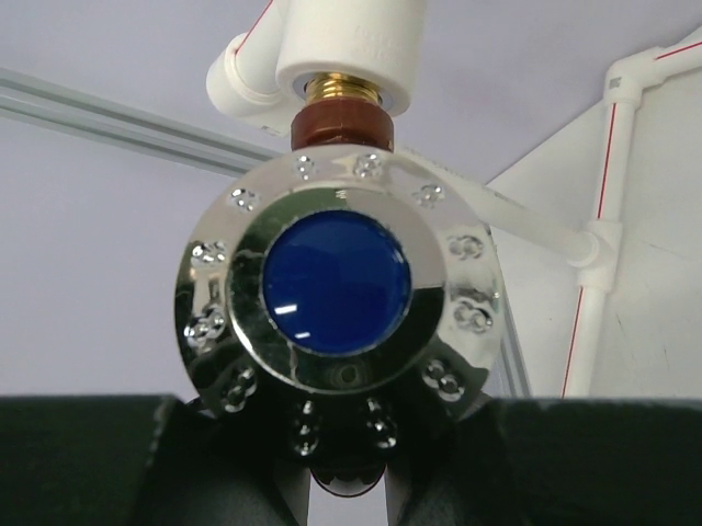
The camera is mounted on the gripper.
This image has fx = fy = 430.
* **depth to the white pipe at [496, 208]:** 0.327 m
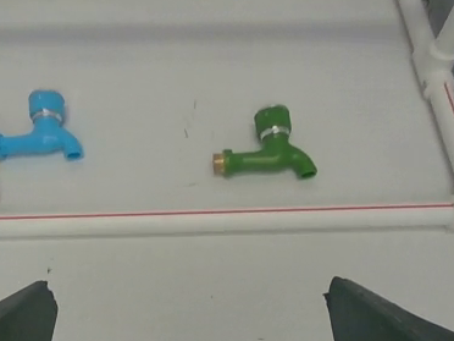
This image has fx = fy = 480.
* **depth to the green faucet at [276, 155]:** 0.493 m
